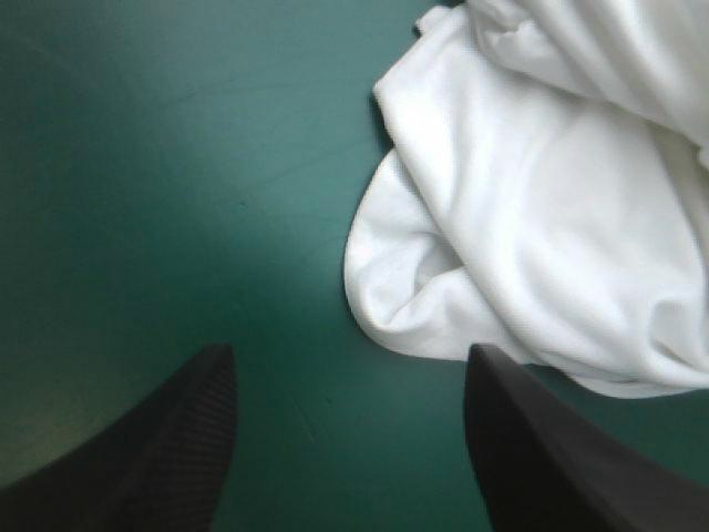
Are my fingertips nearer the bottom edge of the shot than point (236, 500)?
No.
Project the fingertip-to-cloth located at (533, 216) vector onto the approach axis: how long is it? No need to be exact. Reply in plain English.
Close to 9 cm.
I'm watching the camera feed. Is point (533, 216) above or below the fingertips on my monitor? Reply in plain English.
Point (533, 216) appears above the fingertips in the photo.
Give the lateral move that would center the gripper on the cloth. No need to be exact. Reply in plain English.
That's 7 cm right.
